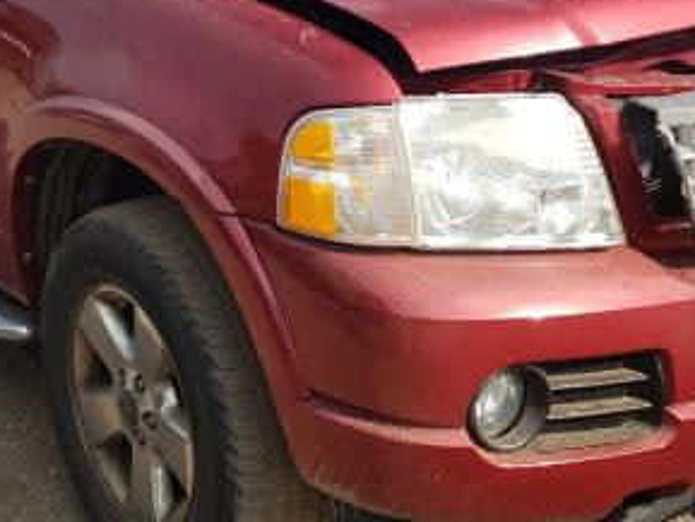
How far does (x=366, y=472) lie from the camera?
7.09 ft

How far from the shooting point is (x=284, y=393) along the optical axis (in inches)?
86.7

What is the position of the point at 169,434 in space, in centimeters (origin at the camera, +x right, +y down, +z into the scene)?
(-35, 34, 253)

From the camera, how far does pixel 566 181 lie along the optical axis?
2134mm

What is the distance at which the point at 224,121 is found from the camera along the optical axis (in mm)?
2215

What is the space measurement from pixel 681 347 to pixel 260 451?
0.75 m

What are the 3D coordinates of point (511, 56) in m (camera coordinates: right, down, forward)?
(0.26, -0.33, 2.08)

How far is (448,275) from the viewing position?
81.4 inches

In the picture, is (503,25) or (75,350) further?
(75,350)

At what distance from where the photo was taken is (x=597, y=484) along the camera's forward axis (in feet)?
7.23

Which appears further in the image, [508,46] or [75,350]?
[75,350]

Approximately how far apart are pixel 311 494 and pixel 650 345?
0.69 m

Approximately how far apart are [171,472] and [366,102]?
957 millimetres

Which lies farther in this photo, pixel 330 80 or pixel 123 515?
pixel 123 515

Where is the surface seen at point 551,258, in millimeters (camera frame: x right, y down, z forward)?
(332, -6, 2125)

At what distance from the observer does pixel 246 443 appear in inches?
91.0

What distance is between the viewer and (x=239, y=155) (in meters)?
2.19

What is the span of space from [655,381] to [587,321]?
0.20 meters

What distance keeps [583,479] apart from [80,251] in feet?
3.49

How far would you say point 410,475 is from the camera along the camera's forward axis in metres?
2.14

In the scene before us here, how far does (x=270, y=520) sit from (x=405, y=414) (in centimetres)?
43
